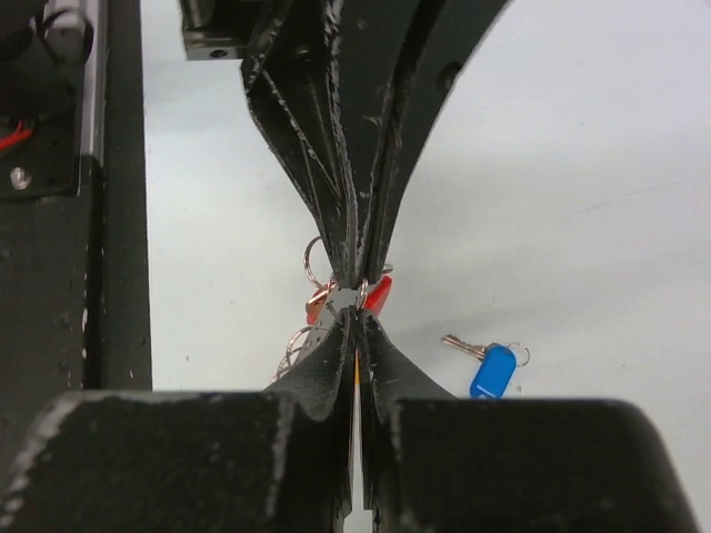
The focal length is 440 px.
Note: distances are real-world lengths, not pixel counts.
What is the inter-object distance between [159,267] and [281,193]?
4.44 inches

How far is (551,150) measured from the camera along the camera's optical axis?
1.361ft

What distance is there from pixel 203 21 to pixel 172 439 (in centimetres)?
14.3

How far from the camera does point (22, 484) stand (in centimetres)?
3.1

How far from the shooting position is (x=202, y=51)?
14.2 centimetres

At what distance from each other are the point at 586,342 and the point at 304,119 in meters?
0.286

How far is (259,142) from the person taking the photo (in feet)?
1.273

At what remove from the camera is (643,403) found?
31.0cm

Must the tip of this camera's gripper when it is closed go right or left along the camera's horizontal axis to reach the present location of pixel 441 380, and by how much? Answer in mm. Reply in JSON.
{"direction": "right", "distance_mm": 58}

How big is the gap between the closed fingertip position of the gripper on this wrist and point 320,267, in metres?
0.191

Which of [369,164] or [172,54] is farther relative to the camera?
[172,54]

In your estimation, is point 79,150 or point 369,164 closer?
point 369,164

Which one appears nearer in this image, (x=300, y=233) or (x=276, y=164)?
(x=300, y=233)

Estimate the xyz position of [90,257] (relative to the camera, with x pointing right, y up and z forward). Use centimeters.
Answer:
(-20.5, 0.9, 32.6)

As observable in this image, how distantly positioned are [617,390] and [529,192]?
17.8 centimetres

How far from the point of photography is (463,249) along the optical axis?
35.6 cm

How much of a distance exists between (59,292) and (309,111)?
270 millimetres

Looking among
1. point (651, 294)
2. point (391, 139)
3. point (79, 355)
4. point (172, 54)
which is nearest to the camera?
point (391, 139)

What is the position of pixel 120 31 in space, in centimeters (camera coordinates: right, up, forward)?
(-25.0, 24.8, 44.7)

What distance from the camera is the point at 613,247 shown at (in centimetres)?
37.0

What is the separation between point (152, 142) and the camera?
379 mm

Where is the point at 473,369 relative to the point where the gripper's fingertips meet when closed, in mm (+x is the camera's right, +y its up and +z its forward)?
(82, -55, 161)

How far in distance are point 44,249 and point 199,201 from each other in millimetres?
116

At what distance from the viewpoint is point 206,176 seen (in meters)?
0.368

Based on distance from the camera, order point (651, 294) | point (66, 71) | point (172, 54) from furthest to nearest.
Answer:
1. point (172, 54)
2. point (66, 71)
3. point (651, 294)

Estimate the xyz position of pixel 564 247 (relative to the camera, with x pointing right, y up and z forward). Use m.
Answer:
(0.173, 0.019, 0.365)

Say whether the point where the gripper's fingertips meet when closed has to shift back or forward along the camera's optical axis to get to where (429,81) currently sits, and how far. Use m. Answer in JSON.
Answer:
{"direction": "back", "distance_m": 0.031}
